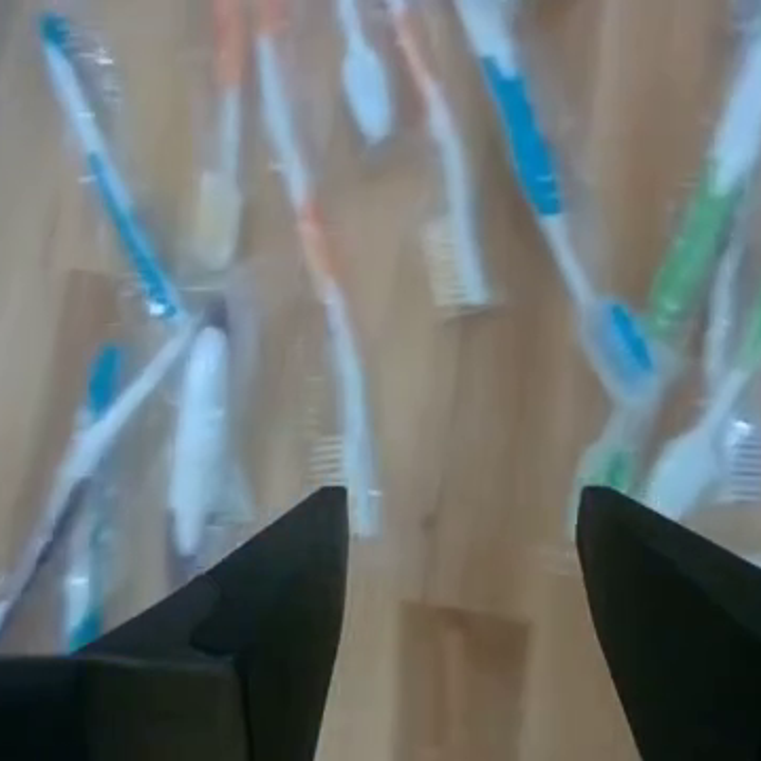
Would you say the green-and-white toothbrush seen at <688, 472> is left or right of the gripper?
right
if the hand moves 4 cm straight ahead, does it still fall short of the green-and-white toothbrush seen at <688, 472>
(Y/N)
Y
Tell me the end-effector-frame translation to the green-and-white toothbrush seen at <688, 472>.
7.4 cm right, then 4.1 cm down, then 9.2 cm forward
